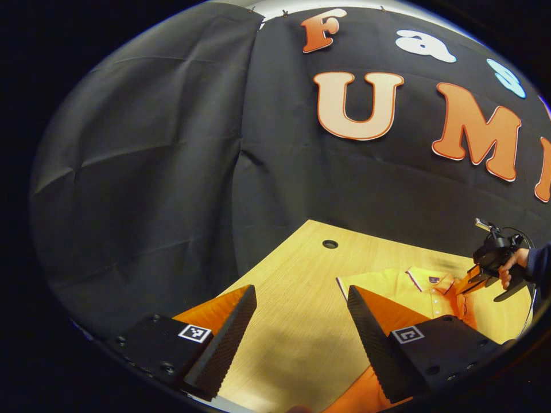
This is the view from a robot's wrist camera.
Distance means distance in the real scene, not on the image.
What is the distance between the spot at (207, 335) and the spot at (300, 341), measured point to point? Roughly is fine.

0.28 metres

What is the distance between the spot at (266, 241) and the spot at (186, 314), measured point to point? Roughly is fine.

0.73 metres

What is the distance between the spot at (232, 261) and the spot at (393, 104), measured point to point? Roughly is fine.

0.97 metres

what is distance of the spot at (186, 314) to the camera
Roughly is fine.

0.09 metres

Between the spot at (300, 341) and the spot at (266, 241), what's closest to the camera?

the spot at (300, 341)

Tell which is farther away: the spot at (232, 261) or the spot at (393, 104).

the spot at (232, 261)

Let me know the depth of the spot at (330, 252). Roughly is fine.

0.54 metres

How far from the camera would you say the spot at (207, 335) is? Roughly is fine.

0.07 metres

